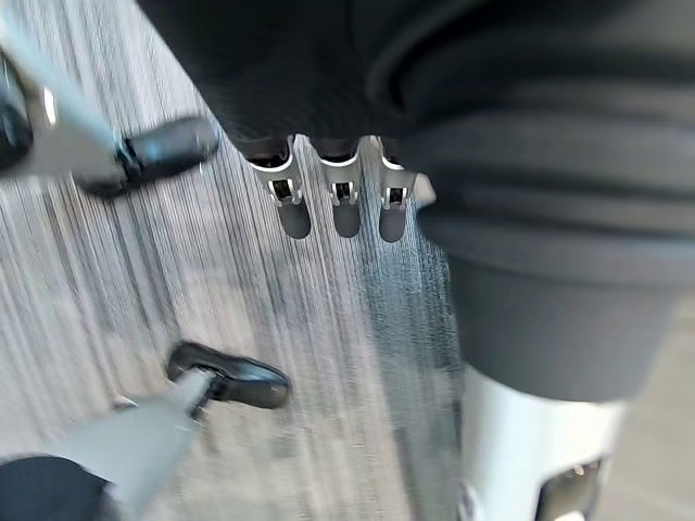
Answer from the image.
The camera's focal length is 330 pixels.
Measure the spot at pixel column 267, row 219 to the spot at pixel column 442, row 466, straight line.
1. 22.6 inches
2. 15.6 inches
1
The spot at pixel column 442, row 466 vs the spot at pixel column 228, row 112: is the first one nearer the camera?
1. No
2. Yes
1
i need the depth for the spot at pixel column 77, row 71
1. 19.2 inches
2. 13.4 inches
3. 9.3 inches
4. 6.5 inches
1
Quick one: depth of the spot at pixel column 267, row 219?
1. 12.4 inches
2. 21.5 inches
2
Checking: how far is the spot at pixel column 463, row 337 from my camera right now?
1. 6.3 inches
2. 26.1 inches
3. 3.1 inches
4. 12.9 inches
3
distance camera the spot at pixel column 661, row 125
1. 3.8 inches
2. 1.8 inches
3. 0.9 inches
2
Please report the distance between the lens and the spot at pixel column 578, row 450.
1. 2.8 inches
2. 5.0 inches
1
